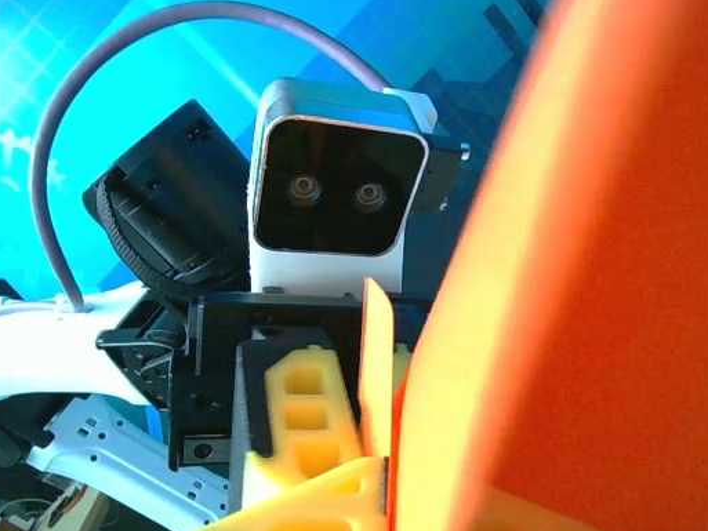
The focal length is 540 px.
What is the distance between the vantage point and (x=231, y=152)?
0.233 metres

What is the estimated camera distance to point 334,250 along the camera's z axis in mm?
176

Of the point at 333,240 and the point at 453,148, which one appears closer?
the point at 453,148

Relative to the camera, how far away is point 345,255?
0.179m

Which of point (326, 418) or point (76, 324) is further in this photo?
point (76, 324)

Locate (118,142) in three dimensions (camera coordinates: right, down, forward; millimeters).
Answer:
(-293, -152, 692)

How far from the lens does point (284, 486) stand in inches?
4.29

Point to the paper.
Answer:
(660, 294)

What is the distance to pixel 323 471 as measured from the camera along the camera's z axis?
12.1 cm

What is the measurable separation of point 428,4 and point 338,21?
11.5cm

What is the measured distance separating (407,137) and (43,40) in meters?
0.695

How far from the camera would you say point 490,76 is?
711 mm

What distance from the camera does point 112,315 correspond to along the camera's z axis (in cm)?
32.2

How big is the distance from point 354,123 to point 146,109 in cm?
61.3

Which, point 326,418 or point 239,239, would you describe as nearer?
point 326,418

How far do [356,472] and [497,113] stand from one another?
2.340ft

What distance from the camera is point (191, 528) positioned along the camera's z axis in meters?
0.457

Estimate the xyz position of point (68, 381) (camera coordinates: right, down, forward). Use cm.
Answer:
(-17.9, 7.3, 34.6)
